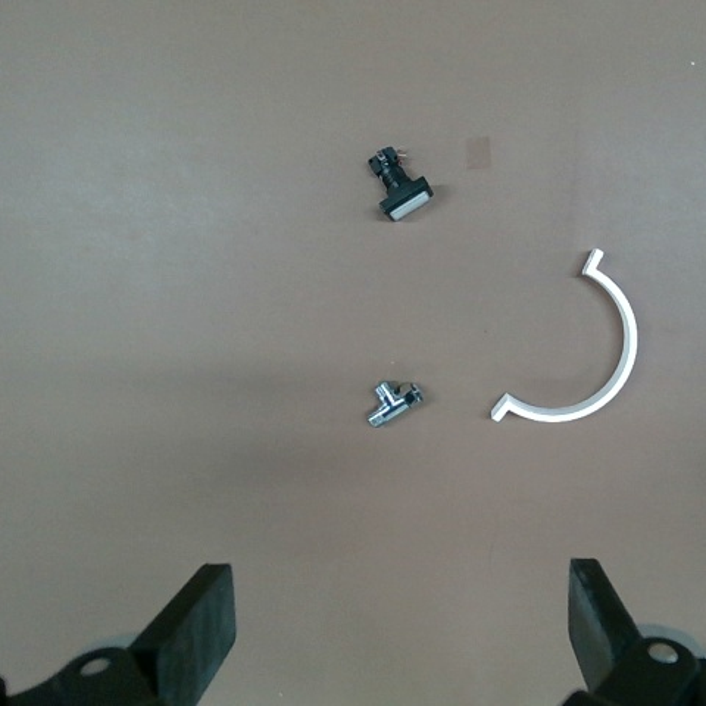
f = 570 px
L/R of the small metal fitting at (x=397, y=397) w.r.t. gripper - left
fingertip advance needed to reach the small metal fitting at (x=397, y=397) - 41.1 cm
